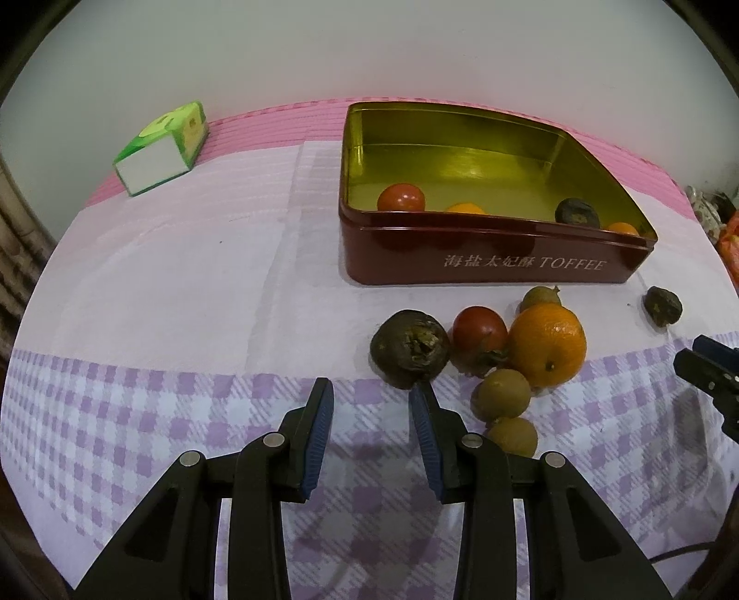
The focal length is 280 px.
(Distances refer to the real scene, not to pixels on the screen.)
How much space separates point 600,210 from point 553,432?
0.216 meters

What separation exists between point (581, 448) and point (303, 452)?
0.140m

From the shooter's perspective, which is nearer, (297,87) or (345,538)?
(345,538)

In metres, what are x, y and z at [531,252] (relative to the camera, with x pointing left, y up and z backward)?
(-0.090, 0.033, -0.136)

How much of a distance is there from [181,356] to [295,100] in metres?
0.400

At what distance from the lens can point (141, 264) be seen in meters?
0.179

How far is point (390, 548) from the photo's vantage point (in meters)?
0.091

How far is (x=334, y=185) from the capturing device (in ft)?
0.697

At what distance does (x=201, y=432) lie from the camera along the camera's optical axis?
117mm

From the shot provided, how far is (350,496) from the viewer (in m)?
0.104

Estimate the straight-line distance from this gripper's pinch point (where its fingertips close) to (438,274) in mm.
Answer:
71

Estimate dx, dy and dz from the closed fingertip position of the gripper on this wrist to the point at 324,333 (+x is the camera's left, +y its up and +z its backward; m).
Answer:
(0.023, 0.024, -0.015)

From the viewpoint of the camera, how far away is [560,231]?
0.401 ft

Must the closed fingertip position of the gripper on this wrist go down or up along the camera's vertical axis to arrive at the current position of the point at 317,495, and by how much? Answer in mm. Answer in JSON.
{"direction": "down", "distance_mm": 46}

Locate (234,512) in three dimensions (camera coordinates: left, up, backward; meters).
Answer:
(0.031, -0.046, -0.047)

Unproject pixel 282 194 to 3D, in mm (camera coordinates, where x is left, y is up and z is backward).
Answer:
(72, 97, -210)

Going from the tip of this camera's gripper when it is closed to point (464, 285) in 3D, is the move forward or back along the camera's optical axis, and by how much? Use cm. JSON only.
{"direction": "forward", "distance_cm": 3.0}

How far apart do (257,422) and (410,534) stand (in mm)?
88

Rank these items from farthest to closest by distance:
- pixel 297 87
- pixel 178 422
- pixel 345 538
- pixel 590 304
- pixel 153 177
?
pixel 297 87
pixel 153 177
pixel 590 304
pixel 178 422
pixel 345 538

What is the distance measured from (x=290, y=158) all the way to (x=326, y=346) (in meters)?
0.205

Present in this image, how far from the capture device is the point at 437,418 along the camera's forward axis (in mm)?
90

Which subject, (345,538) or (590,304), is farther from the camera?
(590,304)

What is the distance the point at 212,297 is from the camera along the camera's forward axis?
0.159m

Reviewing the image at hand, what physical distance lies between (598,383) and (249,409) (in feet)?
0.642

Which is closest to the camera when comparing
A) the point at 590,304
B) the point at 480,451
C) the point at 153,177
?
the point at 480,451

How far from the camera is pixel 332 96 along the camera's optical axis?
33.2cm

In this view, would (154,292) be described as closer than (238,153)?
Yes
